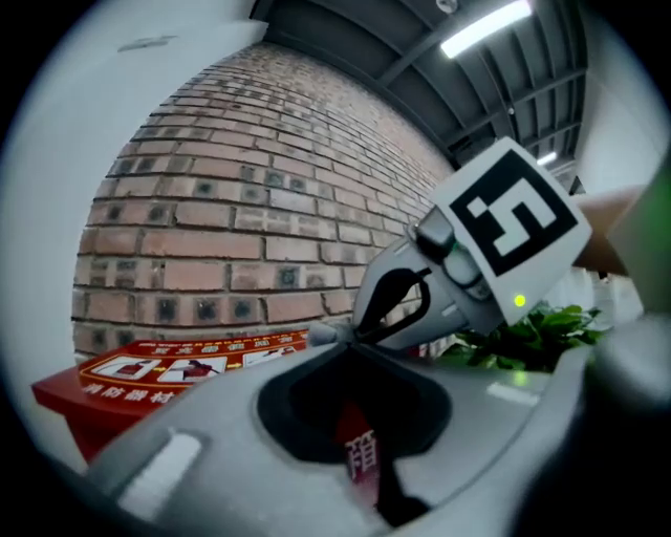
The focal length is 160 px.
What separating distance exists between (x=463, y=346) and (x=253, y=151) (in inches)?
30.23

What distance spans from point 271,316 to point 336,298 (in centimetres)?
14.7

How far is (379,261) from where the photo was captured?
0.148 m

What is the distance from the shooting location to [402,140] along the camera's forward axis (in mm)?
946

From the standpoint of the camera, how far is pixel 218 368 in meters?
0.121

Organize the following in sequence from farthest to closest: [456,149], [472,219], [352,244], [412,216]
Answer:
1. [456,149]
2. [412,216]
3. [352,244]
4. [472,219]

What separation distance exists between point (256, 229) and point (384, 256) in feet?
0.877

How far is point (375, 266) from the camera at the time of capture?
5.91 inches

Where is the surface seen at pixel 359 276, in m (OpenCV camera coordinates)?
(0.044, 0.026, 0.409)

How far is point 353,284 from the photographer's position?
1.290ft

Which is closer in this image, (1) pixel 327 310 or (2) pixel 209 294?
(2) pixel 209 294

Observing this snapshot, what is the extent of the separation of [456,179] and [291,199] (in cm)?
35.2

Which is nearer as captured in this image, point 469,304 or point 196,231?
point 469,304

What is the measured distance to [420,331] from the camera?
0.113 meters

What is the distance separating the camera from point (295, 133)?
1.337 ft

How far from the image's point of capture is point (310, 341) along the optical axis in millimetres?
135

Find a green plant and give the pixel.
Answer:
(540, 327)

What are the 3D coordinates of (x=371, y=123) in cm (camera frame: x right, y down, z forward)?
(17.5, -85.8, 74.7)
